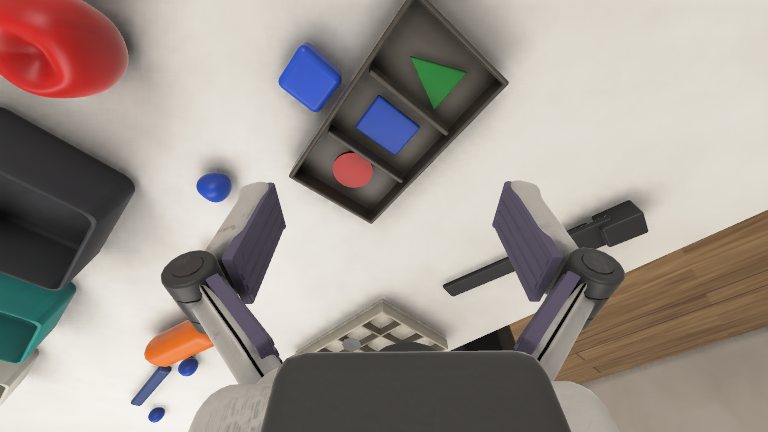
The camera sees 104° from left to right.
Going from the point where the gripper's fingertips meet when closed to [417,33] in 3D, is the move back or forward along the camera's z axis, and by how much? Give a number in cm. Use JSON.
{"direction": "forward", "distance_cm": 2.8}

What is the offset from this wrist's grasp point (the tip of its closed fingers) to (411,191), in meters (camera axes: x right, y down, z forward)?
(0.019, -0.013, 0.101)

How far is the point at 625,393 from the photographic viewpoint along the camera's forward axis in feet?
6.88

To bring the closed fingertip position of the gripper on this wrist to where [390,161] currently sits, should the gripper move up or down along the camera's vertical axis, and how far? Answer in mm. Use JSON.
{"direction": "up", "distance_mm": 33}

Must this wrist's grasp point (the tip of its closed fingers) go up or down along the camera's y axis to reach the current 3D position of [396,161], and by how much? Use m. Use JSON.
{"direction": "up", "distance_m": 0.033}

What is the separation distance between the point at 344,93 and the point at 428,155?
67 mm

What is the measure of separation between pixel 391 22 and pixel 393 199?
0.352 ft

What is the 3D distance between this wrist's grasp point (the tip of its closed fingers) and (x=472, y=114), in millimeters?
86

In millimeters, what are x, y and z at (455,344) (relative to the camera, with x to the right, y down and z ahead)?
(91, 163, 385)

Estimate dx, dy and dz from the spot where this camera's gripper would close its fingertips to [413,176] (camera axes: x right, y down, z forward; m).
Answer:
(0.018, -0.021, 0.070)

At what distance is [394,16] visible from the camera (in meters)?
0.15

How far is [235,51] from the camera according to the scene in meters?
0.17

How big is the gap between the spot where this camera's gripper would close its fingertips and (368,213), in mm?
99

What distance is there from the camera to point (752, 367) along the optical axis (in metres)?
1.77

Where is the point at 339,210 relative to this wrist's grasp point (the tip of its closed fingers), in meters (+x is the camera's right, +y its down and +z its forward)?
(-0.039, 0.001, 0.112)

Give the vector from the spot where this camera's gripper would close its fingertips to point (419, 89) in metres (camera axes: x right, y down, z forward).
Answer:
(0.019, -0.070, 0.047)

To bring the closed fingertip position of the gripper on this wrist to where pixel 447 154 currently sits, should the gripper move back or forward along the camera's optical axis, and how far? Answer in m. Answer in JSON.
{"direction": "forward", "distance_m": 0.081}

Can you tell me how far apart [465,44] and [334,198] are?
0.409 ft

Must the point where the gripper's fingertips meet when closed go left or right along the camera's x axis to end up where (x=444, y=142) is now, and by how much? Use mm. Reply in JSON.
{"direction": "right", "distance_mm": 36}

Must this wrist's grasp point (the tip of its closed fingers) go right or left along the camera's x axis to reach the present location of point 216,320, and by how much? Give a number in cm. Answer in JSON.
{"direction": "left", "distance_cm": 4.9}
